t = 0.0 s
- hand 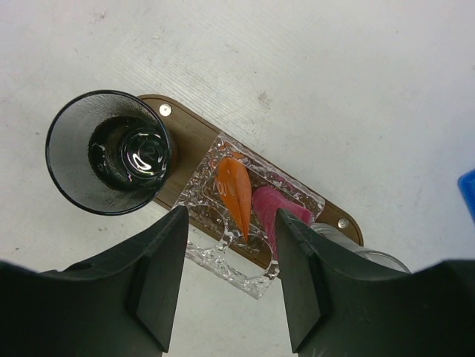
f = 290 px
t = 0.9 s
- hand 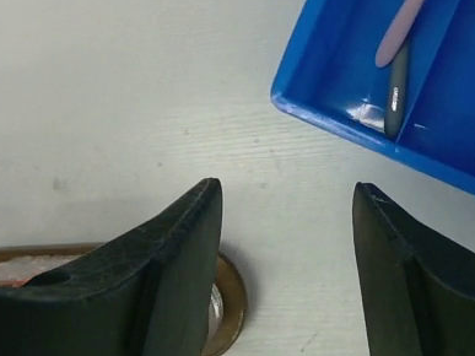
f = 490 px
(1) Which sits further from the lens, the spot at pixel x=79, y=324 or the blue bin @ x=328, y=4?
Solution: The blue bin @ x=328, y=4
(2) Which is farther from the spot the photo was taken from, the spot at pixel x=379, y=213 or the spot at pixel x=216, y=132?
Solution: The spot at pixel x=216, y=132
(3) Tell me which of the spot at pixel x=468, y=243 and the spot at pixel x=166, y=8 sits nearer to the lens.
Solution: The spot at pixel x=468, y=243
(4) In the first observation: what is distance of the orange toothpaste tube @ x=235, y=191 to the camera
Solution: Approximately 0.166 metres
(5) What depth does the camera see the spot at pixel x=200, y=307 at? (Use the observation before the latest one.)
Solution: Approximately 0.349 metres
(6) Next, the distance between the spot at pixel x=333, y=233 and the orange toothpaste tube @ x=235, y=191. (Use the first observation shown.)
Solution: Approximately 0.155 metres
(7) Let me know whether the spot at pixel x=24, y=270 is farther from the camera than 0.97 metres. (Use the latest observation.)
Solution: No
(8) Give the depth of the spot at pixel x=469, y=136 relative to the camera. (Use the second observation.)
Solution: Approximately 0.359 metres
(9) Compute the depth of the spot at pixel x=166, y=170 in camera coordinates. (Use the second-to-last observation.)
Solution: Approximately 0.192 metres
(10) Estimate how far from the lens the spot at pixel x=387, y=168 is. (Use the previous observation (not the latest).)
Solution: Approximately 0.340 metres
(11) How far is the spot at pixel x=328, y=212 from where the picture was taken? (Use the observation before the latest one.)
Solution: Approximately 0.314 metres
